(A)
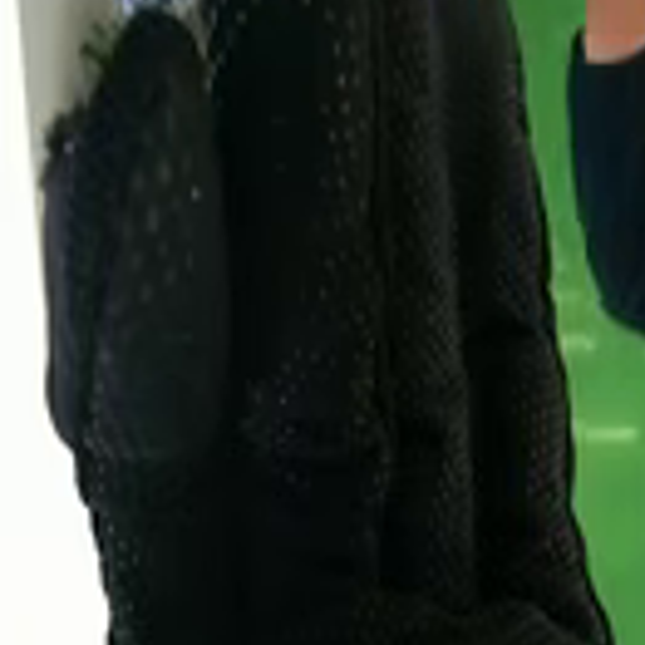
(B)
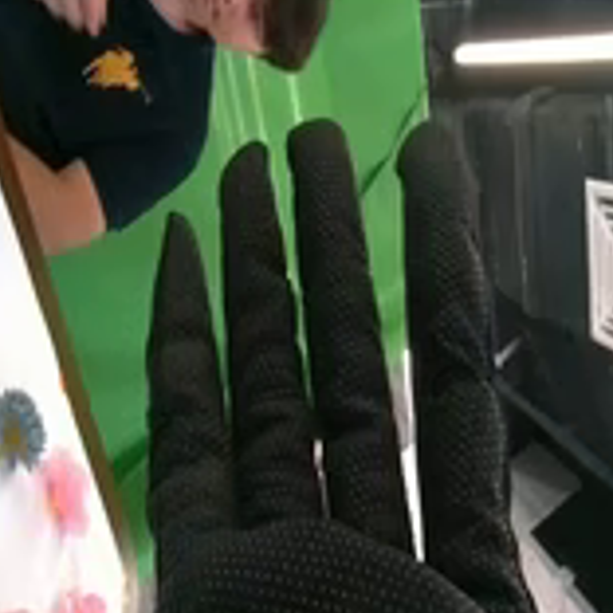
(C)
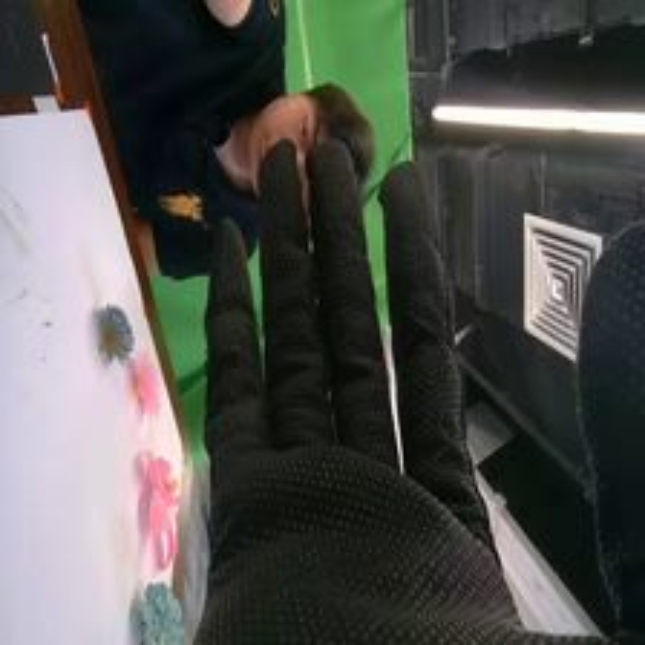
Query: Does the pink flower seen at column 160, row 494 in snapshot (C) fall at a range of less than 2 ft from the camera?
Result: yes
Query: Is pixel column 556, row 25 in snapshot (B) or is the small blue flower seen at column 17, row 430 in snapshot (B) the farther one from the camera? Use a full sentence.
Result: Of pixel column 556, row 25 in snapshot (B) and the small blue flower seen at column 17, row 430 in snapshot (B), the more distant from the viewpoint is pixel column 556, row 25 in snapshot (B).
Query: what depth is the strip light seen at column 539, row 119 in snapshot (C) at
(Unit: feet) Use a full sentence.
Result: The depth of the strip light seen at column 539, row 119 in snapshot (C) is 4.4 ft.
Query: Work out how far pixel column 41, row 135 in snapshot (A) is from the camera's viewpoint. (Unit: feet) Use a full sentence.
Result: Along the camera's viewing axis, pixel column 41, row 135 in snapshot (A) is 8.8 ft out.
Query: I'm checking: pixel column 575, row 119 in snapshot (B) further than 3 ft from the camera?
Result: yes
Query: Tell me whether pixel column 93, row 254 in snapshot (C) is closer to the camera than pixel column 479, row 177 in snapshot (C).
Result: yes
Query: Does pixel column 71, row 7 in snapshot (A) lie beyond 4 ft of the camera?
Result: yes
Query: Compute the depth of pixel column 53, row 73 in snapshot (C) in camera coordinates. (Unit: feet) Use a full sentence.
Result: Pixel column 53, row 73 in snapshot (C) lies at roughly 1.0 ft from the camera.
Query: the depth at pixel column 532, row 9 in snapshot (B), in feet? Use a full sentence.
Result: Along the camera's viewing axis, pixel column 532, row 9 in snapshot (B) is 5.1 ft out.
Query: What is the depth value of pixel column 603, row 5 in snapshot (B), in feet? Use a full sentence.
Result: Pixel column 603, row 5 in snapshot (B) is at a depth of 4.5 ft.
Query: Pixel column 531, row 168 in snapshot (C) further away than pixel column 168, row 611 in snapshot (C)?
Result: yes
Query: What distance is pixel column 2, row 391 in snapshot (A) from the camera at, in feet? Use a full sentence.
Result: Pixel column 2, row 391 in snapshot (A) sits 9.1 ft from the camera.
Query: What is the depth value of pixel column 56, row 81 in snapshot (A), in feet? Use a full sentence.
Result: The z-distance from the camera to pixel column 56, row 81 in snapshot (A) is 8.9 ft.
